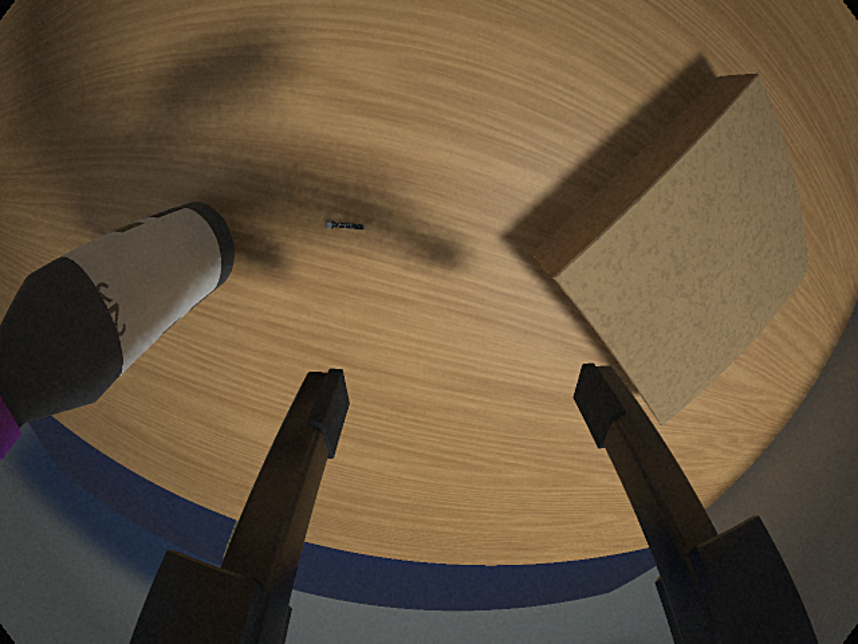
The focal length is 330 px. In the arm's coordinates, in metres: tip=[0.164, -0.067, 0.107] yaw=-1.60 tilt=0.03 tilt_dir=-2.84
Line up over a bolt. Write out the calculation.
Bolt: at (343, 226)
Going straight down, the gripper lands at: (450, 288)
Offset right in the image ≈ -0.054 m
Offset up in the image ≈ 0.036 m
Image right, in the arm's axes = (cos(yaw), sin(yaw)) = (cos(-1.60), sin(-1.60)) = (-0.029, -1.000)
Image up, in the arm's axes = (-sin(yaw), cos(yaw)) = (1.000, -0.029)
Move = offset right × image right + offset up × image up = -0.054 × (-0.029, -1.000) + 0.036 × (1.000, -0.029) = (0.038, 0.053) m
Goal = tip + move = (0.164, -0.067) + (0.038, 0.053) = (0.202, -0.014) m
Distance to move = √(0.038² + 0.053²) = 0.065 m
Lined up already (within 0.02 m)? 0.065 ≥ 0.02, so no
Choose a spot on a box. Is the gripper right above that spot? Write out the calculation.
Box: at (688, 246)
Going straight down, the gripper lands at: (450, 288)
Offset right in the image ≈ 0.118 m
Offset up in the image ≈ 0.039 m
Image right, in the arm's axes = (cos(yaw), sin(yaw)) = (cos(-1.60), sin(-1.60)) = (-0.029, -1.000)
Image up, in the arm's axes = (-sin(yaw), cos(yaw)) = (1.000, -0.029)
Move = offset right × image right + offset up × image up = 0.118 × (-0.029, -1.000) + 0.039 × (1.000, -0.029) = (0.036, -0.119) m
Goal = tip + move = (0.164, -0.067) + (0.036, -0.119) = (0.200, -0.186) m
Distance to move = √(0.036² + (-0.119)²) = 0.124 m
Lined up (within 0.02 m)? 0.124 ≥ 0.02, so no
